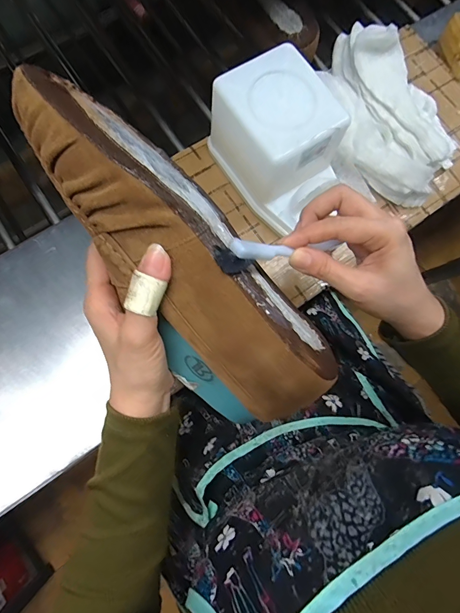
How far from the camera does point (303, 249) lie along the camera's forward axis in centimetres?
26.2

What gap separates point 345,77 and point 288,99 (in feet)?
0.54

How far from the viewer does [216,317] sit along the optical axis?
230 millimetres

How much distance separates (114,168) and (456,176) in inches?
17.39

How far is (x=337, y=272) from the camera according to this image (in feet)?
0.85

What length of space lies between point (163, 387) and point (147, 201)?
0.13 m

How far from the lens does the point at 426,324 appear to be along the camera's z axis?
0.27 m

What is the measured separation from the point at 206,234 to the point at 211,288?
0.04 metres

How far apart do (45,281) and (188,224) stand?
0.25m

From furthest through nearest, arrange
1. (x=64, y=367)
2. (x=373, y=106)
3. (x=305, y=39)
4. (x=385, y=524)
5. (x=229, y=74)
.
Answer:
(x=305, y=39), (x=373, y=106), (x=64, y=367), (x=229, y=74), (x=385, y=524)

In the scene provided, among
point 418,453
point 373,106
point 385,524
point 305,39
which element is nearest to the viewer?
point 385,524

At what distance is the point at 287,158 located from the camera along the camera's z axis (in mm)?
334

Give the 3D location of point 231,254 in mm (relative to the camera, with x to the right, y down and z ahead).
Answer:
(1, -32, 221)

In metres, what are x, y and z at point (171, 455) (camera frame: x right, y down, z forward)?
(-0.045, 0.113, 0.278)

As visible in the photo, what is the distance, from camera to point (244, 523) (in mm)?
218

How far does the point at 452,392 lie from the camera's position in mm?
314

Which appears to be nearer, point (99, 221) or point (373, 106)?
point (99, 221)

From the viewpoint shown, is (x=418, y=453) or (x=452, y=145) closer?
(x=418, y=453)

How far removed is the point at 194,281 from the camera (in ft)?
0.74

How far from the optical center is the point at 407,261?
255 millimetres

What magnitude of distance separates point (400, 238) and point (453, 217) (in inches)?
52.24

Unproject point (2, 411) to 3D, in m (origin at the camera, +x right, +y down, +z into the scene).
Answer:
(-0.232, 0.107, 0.368)

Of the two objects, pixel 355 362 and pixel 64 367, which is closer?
pixel 64 367
